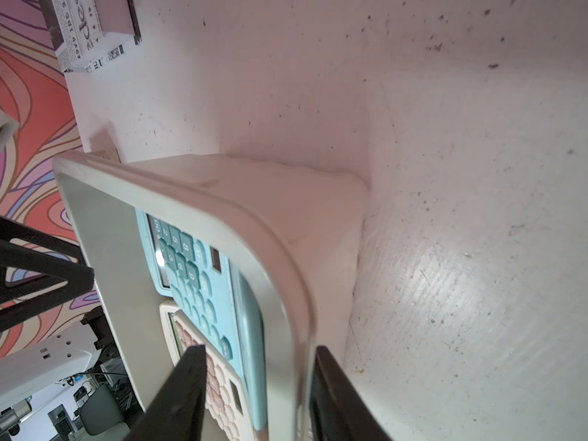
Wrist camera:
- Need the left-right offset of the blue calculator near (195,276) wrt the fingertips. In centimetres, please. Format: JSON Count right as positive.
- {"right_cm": -4.3}
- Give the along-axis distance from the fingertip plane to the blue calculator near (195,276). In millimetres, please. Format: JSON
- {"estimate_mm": 65}
